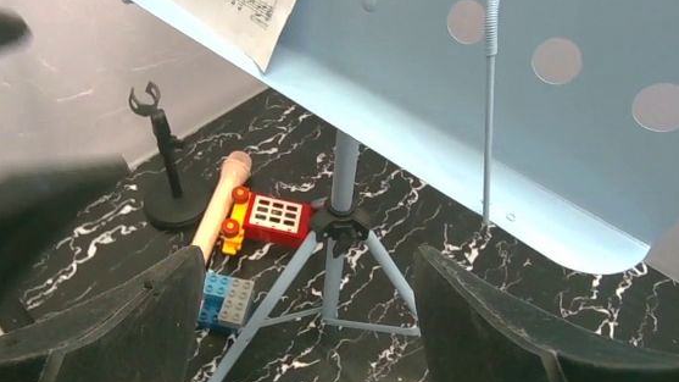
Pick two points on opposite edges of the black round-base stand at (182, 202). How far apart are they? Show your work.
Physical size ≈ 10.5 cm
Edges: (143, 206), (209, 200)
Apparent size = √((209 − 143)² + (206 − 200)²) = 66 px
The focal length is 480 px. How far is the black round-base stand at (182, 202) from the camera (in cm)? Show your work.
Distance from the camera = focal length × physical size ÷ apparent size = 480 × 10.5 ÷ 66 = 76.4 cm
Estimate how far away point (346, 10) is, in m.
0.256
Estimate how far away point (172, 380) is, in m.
0.117
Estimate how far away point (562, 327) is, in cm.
8.5
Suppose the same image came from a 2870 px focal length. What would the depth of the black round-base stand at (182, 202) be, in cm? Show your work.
Distance from the camera = focal length × physical size ÷ apparent size = 2870 × 10.5 ÷ 66 = 456.6 cm
